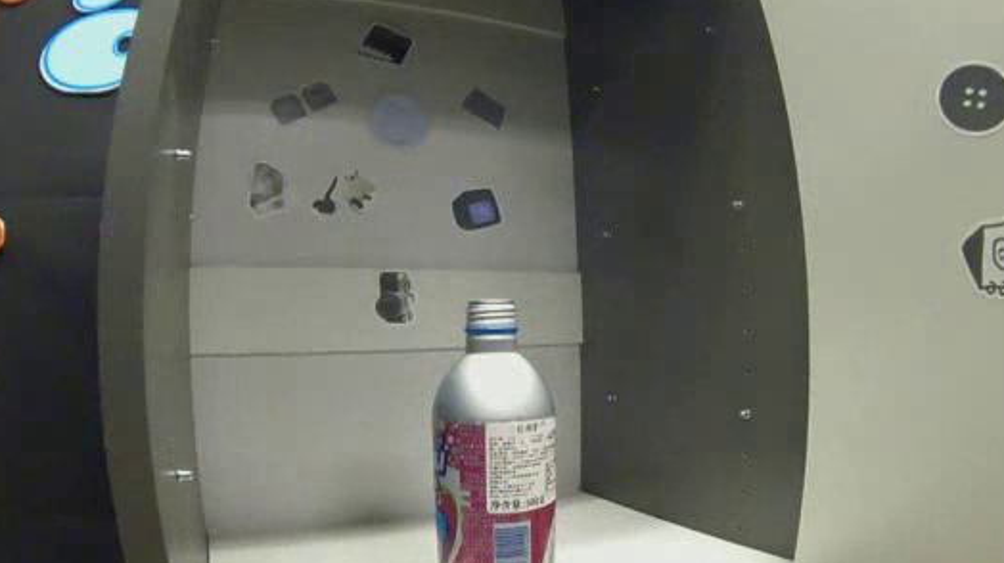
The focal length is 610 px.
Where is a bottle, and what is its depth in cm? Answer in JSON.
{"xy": [493, 416], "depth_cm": 28.6}
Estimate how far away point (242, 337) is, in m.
0.453
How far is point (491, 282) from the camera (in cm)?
54.0
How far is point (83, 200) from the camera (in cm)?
53.8
